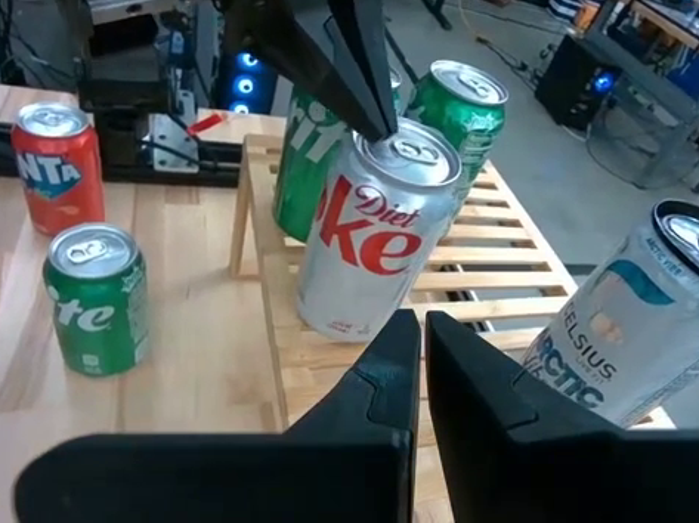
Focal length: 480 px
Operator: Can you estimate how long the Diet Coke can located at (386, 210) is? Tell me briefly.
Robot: Approximately 12.7 cm.
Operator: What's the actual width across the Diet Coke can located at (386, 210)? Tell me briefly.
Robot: 5.8 cm or so.
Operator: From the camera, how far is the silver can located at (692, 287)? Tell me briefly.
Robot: 16.1 cm or so.
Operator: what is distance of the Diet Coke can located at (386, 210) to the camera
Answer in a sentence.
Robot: The camera is 21.3 cm from the Diet Coke can located at (386, 210).
